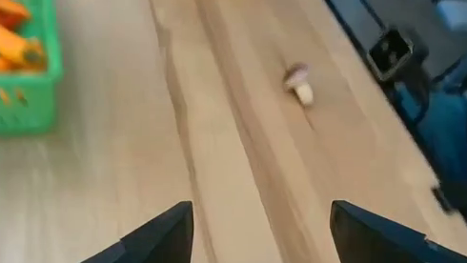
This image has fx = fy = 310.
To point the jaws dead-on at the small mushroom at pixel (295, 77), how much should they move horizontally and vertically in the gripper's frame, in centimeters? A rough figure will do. 4 to the right, 4 up
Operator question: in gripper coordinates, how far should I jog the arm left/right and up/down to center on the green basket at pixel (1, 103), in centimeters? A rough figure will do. 13 to the left, 3 up
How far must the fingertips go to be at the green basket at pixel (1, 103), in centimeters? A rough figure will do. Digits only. 15
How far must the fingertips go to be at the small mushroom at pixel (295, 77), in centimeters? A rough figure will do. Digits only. 19
